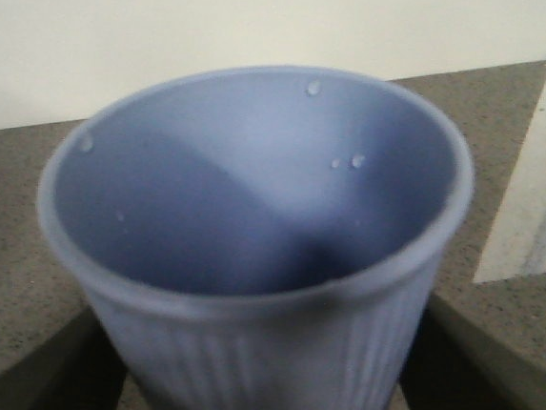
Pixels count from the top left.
Question: In terms of distance to the camera, which is greater: point x=86, y=399 or the light blue cup at x=252, y=251?
Answer: The light blue cup at x=252, y=251.

Question: what's the real distance point x=86, y=399 to point x=155, y=12
Measure in metres.
Answer: About 0.326 metres.

Question: what depth is point x=170, y=66 at
Measure in metres.
Answer: About 0.385 metres.

Question: Estimate the camera's range to point x=61, y=345. Measure in metres.
Answer: About 0.086 metres.

Question: dist point x=61, y=345 to the light blue cup at x=252, y=251, in metres?
Answer: About 0.077 metres.

Question: Let me know the depth of point x=91, y=66. Measure in metres.
Answer: About 0.375 metres.

Question: Estimate the distance from the camera to point x=526, y=395. Measure in metres.
Answer: About 0.070 metres.

